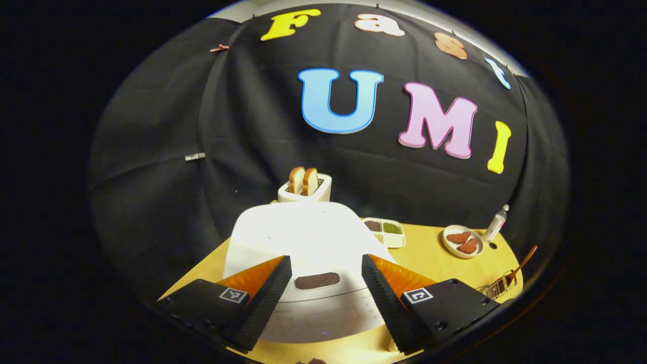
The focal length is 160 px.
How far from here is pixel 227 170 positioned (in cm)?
68.5

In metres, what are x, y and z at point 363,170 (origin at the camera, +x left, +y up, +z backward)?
(-0.152, 0.061, -0.603)

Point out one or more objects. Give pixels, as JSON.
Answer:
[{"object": "spoon", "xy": [523, 260]}, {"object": "toaster", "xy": [304, 197]}, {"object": "white rice cooker", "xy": [308, 237]}, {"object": "holder", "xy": [497, 287]}]

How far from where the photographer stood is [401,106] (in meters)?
0.49

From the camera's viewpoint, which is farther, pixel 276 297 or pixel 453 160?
pixel 453 160

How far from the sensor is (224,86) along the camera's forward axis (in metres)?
0.53

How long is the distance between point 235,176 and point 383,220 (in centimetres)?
69.4

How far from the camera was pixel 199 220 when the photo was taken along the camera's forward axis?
2.144 ft

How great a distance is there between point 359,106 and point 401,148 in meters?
0.24

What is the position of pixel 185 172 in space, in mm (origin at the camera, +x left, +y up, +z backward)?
(659, 65, -557)

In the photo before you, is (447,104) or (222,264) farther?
(447,104)

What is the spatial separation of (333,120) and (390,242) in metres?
0.52

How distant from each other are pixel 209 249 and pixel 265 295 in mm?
963

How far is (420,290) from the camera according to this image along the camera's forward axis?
0.212ft

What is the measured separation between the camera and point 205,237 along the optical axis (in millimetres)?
689

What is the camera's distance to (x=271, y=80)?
0.54 meters

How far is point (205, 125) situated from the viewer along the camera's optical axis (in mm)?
581

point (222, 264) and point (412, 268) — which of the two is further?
point (412, 268)
